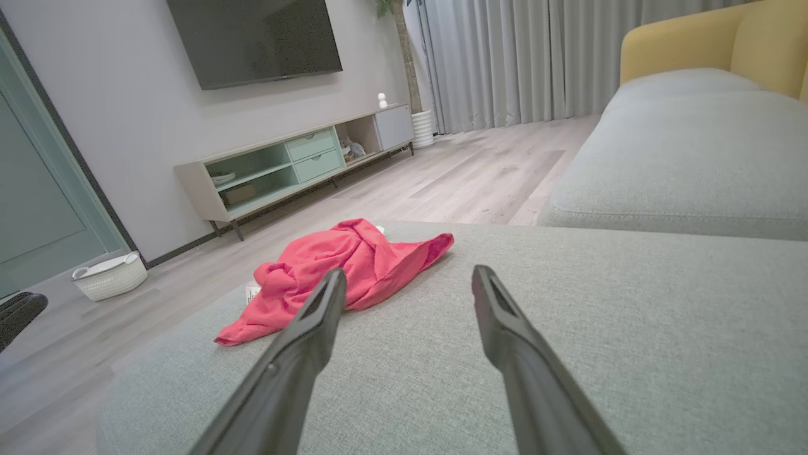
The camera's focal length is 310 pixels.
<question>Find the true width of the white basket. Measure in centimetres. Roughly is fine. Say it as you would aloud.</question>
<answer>Twenty centimetres</answer>
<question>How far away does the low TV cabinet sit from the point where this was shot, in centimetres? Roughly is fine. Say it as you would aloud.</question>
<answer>Two hundred fourteen centimetres</answer>
